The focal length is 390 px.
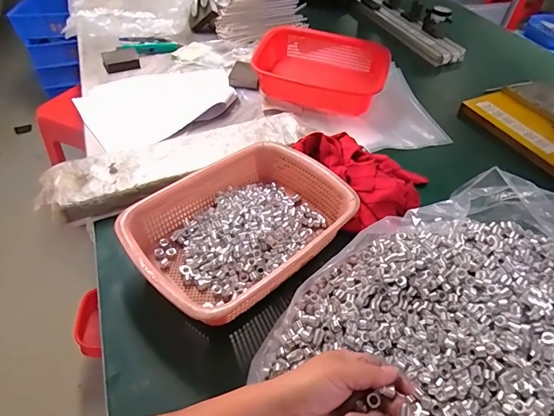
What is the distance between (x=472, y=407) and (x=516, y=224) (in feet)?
0.843

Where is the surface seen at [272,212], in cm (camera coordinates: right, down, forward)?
(-0.6, 0.7, 58.3)

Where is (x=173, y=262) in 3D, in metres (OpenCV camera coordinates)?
(-0.143, 0.075, 0.546)

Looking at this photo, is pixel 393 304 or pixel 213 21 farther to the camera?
pixel 213 21

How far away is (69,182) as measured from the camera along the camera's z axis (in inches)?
24.14

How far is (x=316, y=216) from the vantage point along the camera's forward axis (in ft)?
1.984

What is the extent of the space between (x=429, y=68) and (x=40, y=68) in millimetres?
1744

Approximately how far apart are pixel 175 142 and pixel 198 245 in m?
0.235

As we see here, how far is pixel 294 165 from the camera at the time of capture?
2.098 ft

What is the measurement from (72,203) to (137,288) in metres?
0.173

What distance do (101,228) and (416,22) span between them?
101.2cm

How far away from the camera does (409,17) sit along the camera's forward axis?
1118 mm

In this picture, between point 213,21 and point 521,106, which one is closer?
point 521,106

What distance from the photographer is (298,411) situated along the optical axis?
0.334 meters

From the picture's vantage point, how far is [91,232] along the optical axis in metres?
0.630

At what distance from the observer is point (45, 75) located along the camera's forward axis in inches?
74.18

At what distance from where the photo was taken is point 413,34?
1.087 meters

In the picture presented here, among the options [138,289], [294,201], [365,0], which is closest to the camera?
[138,289]

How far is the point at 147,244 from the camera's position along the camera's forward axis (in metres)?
0.553

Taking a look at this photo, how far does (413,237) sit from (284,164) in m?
0.242

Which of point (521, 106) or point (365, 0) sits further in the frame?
point (365, 0)

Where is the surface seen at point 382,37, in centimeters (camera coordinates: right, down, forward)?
(35.7, -57.8, 128.8)

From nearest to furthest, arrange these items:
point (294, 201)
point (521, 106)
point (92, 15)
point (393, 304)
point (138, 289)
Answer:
point (393, 304)
point (138, 289)
point (294, 201)
point (521, 106)
point (92, 15)
